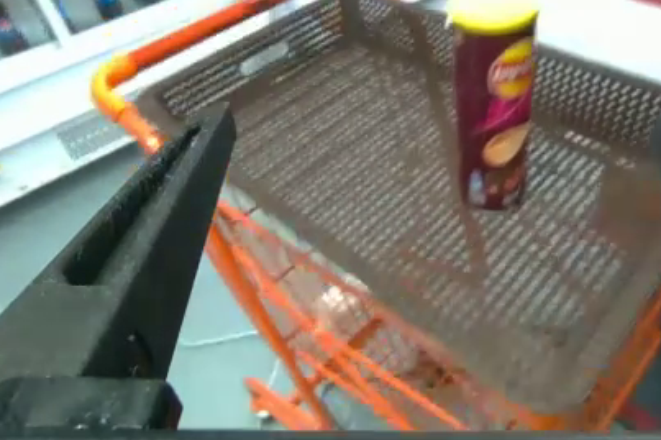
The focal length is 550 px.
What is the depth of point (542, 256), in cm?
48.2
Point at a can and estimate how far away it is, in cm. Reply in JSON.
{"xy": [492, 17], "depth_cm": 39.1}
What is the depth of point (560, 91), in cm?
59.5
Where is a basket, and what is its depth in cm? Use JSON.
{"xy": [525, 320], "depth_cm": 44.1}
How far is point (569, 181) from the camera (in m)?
0.54
